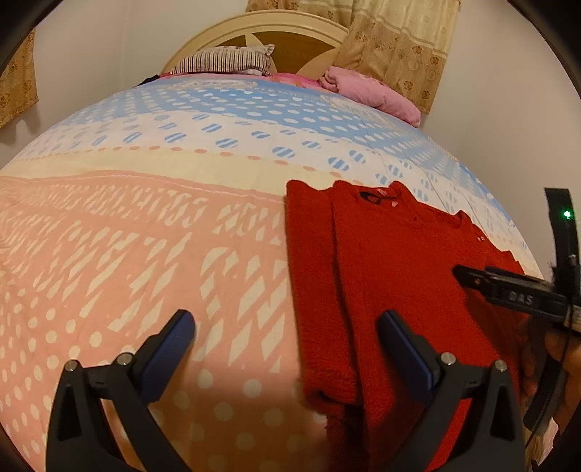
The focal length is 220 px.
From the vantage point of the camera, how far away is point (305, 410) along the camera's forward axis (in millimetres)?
89

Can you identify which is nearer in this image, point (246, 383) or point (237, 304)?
point (246, 383)

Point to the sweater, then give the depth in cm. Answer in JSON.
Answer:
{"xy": [399, 272], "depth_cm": 14.6}

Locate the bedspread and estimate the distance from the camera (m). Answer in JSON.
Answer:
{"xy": [146, 235], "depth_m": 0.141}

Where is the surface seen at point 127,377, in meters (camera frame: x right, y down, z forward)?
(-0.053, 0.044, 0.052)

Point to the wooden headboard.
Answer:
(291,40)

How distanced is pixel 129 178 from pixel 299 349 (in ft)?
0.71

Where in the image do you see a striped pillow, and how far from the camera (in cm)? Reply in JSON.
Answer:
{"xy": [225, 61], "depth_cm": 93.3}

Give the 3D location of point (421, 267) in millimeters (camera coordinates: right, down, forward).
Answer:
(113, 16, 158)

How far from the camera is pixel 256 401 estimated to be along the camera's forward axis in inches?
3.49

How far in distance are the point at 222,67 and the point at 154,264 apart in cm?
137.6

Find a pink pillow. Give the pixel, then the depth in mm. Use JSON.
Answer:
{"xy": [370, 90], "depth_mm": 879}

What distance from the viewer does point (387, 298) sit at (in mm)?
127

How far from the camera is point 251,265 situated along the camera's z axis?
14.3 cm

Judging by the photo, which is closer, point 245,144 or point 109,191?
point 109,191

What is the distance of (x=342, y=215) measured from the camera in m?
0.17

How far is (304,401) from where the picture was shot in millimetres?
92

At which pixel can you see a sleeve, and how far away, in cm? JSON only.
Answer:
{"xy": [308, 291], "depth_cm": 12.6}

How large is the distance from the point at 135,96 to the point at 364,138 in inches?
27.78

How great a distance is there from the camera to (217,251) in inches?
5.70

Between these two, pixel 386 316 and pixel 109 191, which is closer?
pixel 386 316

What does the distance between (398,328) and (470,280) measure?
0.13m

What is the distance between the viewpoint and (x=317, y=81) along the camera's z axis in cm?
119.0
